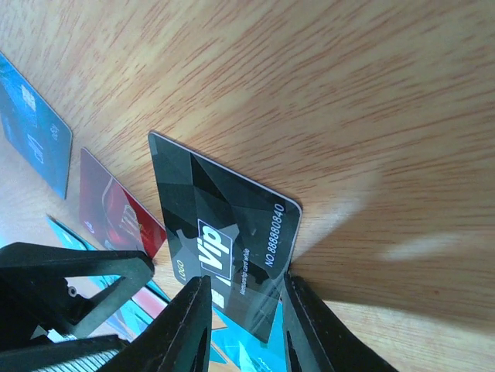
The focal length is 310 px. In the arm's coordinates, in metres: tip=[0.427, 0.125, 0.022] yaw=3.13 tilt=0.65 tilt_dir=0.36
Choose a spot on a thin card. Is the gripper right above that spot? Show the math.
Thin card: pixel (233, 228)
Going straight down, the gripper lands at: (262, 272)
Gap right in the picture: about -0.011 m
Gap up in the picture: about 0.015 m
Picture right, in the arm's axes = (cos(yaw), sin(yaw)) = (cos(3.13), sin(3.13)) = (-1.000, 0.012)
Picture up, in the arm's axes = (-sin(yaw), cos(yaw)) = (-0.012, -1.000)
Move = gap right * picture right + gap up * picture up = -0.011 * (-1.000, 0.012) + 0.015 * (-0.012, -1.000) = (0.011, -0.015) m
New position = tip + move = (0.427, 0.125) + (0.011, -0.015) = (0.438, 0.110) m
Distance to move = sqrt(0.011^2 + (-0.015)^2) = 0.019 m
Lined up (within 0.02 m)? 0.019 < 0.02, so yes
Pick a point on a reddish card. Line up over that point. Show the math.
Reddish card: pixel (112, 215)
Going straight down, the gripper lands at: (262, 272)
Gap right in the picture: about -0.090 m
Gap up in the picture: about -0.023 m, after correcting for the viewing angle (in raw pixels, the point is above the landing spot)
Picture right, in the arm's axes = (cos(yaw), sin(yaw)) = (cos(3.13), sin(3.13)) = (-1.000, 0.012)
Picture up, in the arm's axes = (-sin(yaw), cos(yaw)) = (-0.012, -1.000)
Move = gap right * picture right + gap up * picture up = -0.090 * (-1.000, 0.012) + (-0.023) * (-0.012, -1.000) = (0.090, 0.022) m
New position = tip + move = (0.427, 0.125) + (0.090, 0.022) = (0.517, 0.147) m
Distance to move = sqrt(0.090^2 + 0.022^2) = 0.093 m
Lined up before moving (within 0.02 m)? 0.093 >= 0.02, so no
